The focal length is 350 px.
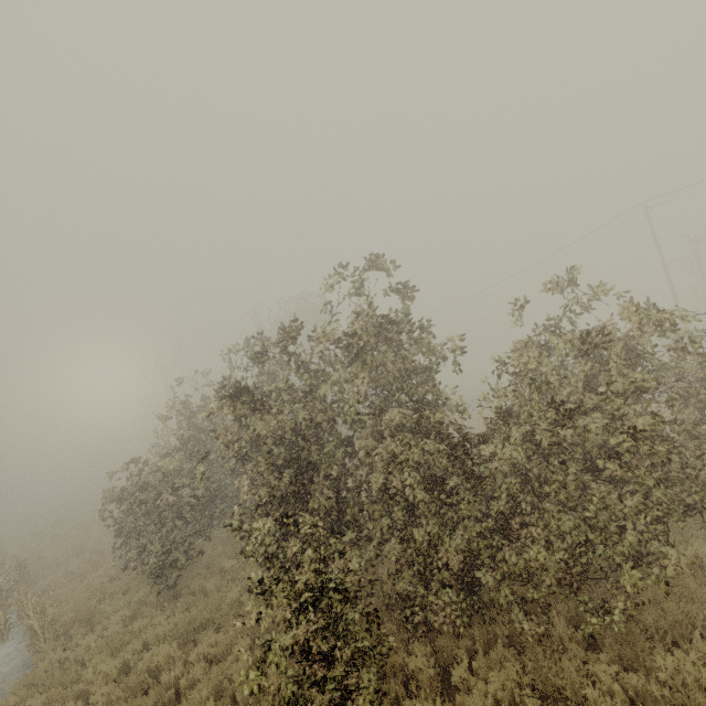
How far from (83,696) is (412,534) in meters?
8.21

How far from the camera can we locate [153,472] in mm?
12742

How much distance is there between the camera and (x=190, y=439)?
13.1 meters

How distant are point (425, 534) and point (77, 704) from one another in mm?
7748

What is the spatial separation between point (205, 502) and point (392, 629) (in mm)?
7782

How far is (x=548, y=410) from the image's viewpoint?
5547 mm

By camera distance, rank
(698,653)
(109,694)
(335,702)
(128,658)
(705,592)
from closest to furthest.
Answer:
(335,702)
(698,653)
(705,592)
(109,694)
(128,658)

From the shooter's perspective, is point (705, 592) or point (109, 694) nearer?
point (705, 592)

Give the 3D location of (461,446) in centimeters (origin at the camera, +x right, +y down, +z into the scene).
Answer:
(201, 173, 654)

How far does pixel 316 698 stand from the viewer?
4004 mm

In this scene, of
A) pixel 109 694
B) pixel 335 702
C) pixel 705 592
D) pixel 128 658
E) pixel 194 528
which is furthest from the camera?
pixel 194 528

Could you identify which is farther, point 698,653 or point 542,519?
point 542,519

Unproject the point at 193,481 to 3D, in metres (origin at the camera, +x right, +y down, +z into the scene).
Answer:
(-5.31, 4.28, 11.76)

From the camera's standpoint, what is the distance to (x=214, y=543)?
14180mm

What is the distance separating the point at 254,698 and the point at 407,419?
18.3 ft

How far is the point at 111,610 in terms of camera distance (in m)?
10.8

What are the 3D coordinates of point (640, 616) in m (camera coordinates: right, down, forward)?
(4.71, 4.31, 5.78)

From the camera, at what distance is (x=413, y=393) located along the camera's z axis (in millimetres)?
8133

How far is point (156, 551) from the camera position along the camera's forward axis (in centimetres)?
1102

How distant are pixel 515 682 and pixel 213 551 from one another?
1158cm

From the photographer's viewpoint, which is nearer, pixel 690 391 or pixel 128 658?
pixel 690 391

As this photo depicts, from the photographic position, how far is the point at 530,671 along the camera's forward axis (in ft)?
17.0

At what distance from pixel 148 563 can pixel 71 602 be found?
4084 millimetres
